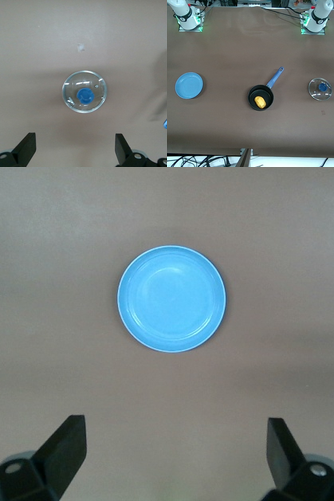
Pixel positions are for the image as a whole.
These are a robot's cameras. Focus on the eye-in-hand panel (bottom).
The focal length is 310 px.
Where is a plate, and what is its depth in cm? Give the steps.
Location: (172, 299)
Opposite edges: (117, 299), (225, 299)
Apparent size = 225 - 117 = 108 px
Actual size ~ 20.0 cm
Depth = focal length * actual size / apparent size = 310 * 20.0 / 108 = 57.4 cm
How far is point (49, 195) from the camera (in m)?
0.561
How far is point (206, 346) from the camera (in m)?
0.605
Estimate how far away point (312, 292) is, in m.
0.594
